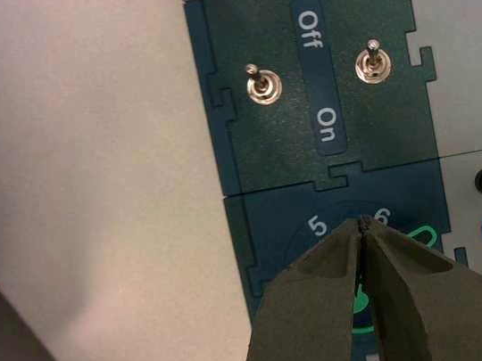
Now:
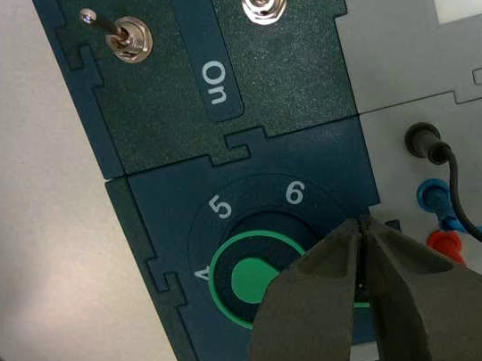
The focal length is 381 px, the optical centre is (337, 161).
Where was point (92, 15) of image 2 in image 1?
[254, 68]
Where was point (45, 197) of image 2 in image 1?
[129, 214]
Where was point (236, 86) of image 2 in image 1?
[344, 128]
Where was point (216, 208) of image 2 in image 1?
[314, 226]
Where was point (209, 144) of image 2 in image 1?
[314, 173]
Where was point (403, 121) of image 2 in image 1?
[475, 166]
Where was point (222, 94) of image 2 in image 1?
[331, 134]
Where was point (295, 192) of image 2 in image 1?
[381, 218]
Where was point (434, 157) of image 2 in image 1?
out of view
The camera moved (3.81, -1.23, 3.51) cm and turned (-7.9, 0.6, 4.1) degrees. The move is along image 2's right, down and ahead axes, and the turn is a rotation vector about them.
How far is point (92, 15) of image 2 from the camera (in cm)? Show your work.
In image 1: (254, 68)
Lens distortion: small
With the camera's turn undone = (254, 68) rotated by (7.9, -0.6, -4.1) degrees = (237, 17)
Shift in x = 237 - 92 = 145 px
Pixels from centre = 237 - 337 = -100 px
Depth = (focal length * move right - pixels from centre * move ahead) / shift = (381 * 3.81 - (-100) * 3.51) / 145 = (1451.61 - (-351)) / 145 = 1802.61 / 145 = 12.4 cm
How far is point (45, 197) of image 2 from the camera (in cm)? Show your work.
In image 1: (129, 214)
Lens distortion: small
With the camera's turn undone = (129, 214) rotated by (7.9, -0.6, -4.1) degrees = (129, 176)
Shift in x = 129 - 45 = 84 px
Pixels from centre = 129 - 337 = -208 px
Depth = (focal length * move right - pixels from centre * move ahead) / shift = (381 * 3.81 - (-208) * 3.51) / 84 = (1451.61 - (-730.08)) / 84 = 2181.69 / 84 = 26.0 cm
